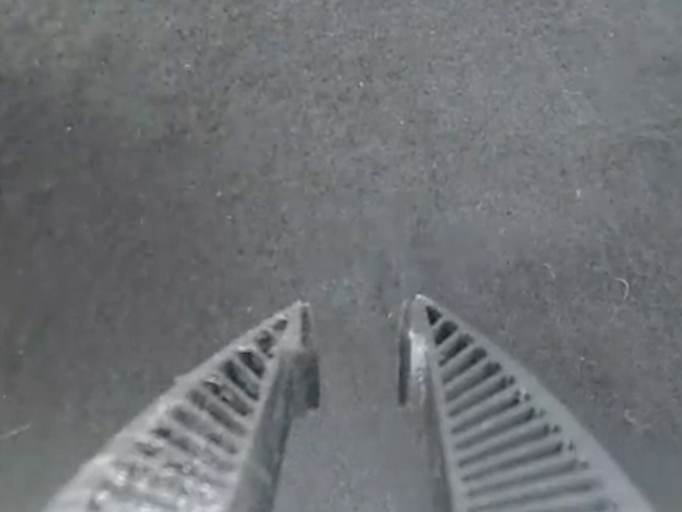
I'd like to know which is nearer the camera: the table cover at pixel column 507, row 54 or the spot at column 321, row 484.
I'd say the spot at column 321, row 484.
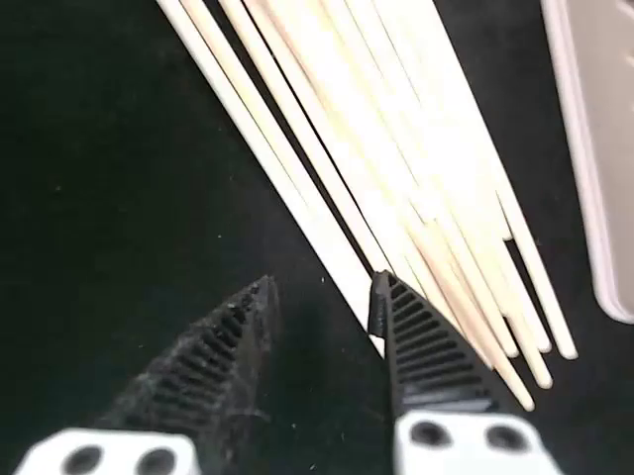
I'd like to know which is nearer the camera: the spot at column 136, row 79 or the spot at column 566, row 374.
I'd say the spot at column 136, row 79.
